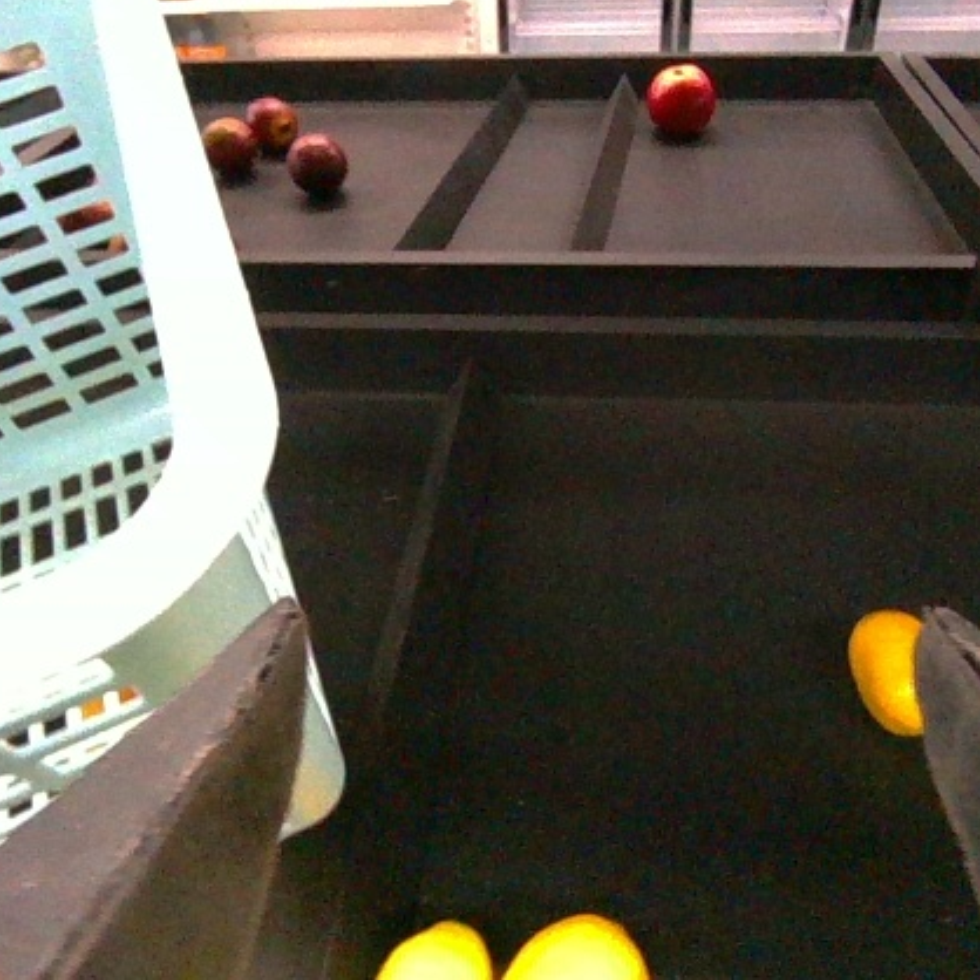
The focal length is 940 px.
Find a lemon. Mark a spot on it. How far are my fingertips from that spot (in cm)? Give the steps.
Where the fingertips would meet: pixel (601, 638), depth ≈ 10.0 cm
Lemon: pixel (582, 946), depth ≈ 43.4 cm
Ahead = object depth - fingertip depth = 43.4 - 10.0 = 33.4 cm
Right of the fingertips ≈ 1.8 cm
Down from the fingertips ≈ 22.0 cm
Total distance = √(ahead² + right² + down²) = √(33.4² + 1.8² + 22.0²) = 40.0 cm
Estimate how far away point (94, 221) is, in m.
0.36
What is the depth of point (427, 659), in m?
0.58
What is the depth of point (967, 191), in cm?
100.9
